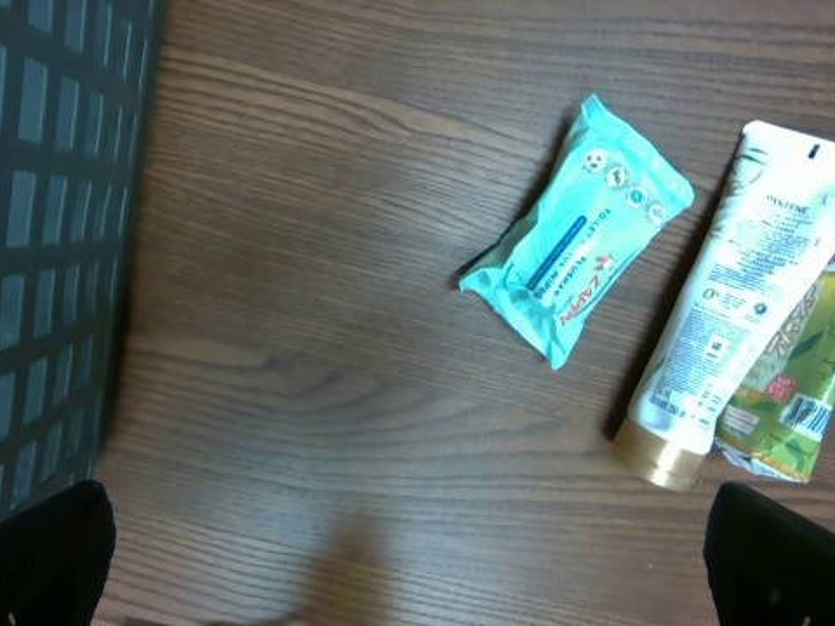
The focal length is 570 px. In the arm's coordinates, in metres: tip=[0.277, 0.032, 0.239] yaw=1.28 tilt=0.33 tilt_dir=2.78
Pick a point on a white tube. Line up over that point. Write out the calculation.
White tube: at (806, 183)
Going straight down, the gripper lands at: (389, 318)
Offset right in the picture ~ 0.228 m
Offset up in the picture ~ 0.082 m
Picture right, in the arm's axes = (cos(yaw), sin(yaw)) = (cos(1.28), sin(1.28)) = (0.287, 0.958)
Picture up, in the arm's axes = (-sin(yaw), cos(yaw)) = (-0.958, 0.287)
Move = offset right * picture right + offset up * picture up = 0.228 * (0.287, 0.958) + 0.082 * (-0.958, 0.287) = (-0.013, 0.242) m
Goal = tip + move = (0.277, 0.032) + (-0.013, 0.242) = (0.264, 0.274) m
Distance to move = sqrt((-0.013)**2 + 0.242**2) = 0.242 m
Already lined up (within 0.02 m)? 0.242 >= 0.02, so no
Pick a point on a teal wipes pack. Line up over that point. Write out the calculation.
Teal wipes pack: at (616, 193)
Going straight down, the gripper lands at: (389, 318)
Offset right in the picture ~ 0.122 m
Offset up in the picture ~ 0.074 m
Picture right, in the arm's axes = (cos(yaw), sin(yaw)) = (cos(1.28), sin(1.28)) = (0.287, 0.958)
Picture up, in the arm's axes = (-sin(yaw), cos(yaw)) = (-0.958, 0.287)
Move = offset right * picture right + offset up * picture up = 0.122 * (0.287, 0.958) + 0.074 * (-0.958, 0.287) = (-0.036, 0.138) m
Goal = tip + move = (0.277, 0.032) + (-0.036, 0.138) = (0.241, 0.170) m
Distance to move = sqrt((-0.036)**2 + 0.138**2) = 0.143 m
Already lined up (within 0.02 m)? 0.143 >= 0.02, so no
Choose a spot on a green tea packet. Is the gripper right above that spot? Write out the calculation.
Green tea packet: at (774, 418)
Going straight down, the gripper lands at: (389, 318)
Offset right in the picture ~ 0.209 m
Offset up in the picture ~ -0.045 m
Picture right, in the arm's axes = (cos(yaw), sin(yaw)) = (cos(1.28), sin(1.28)) = (0.287, 0.958)
Picture up, in the arm's axes = (-sin(yaw), cos(yaw)) = (-0.958, 0.287)
Move = offset right * picture right + offset up * picture up = 0.209 * (0.287, 0.958) + (-0.045) * (-0.958, 0.287) = (0.103, 0.187) m
Goal = tip + move = (0.277, 0.032) + (0.103, 0.187) = (0.380, 0.219) m
Distance to move = sqrt(0.103**2 + 0.187**2) = 0.213 m
Lined up (within 0.02 m)? 0.213 >= 0.02, so no
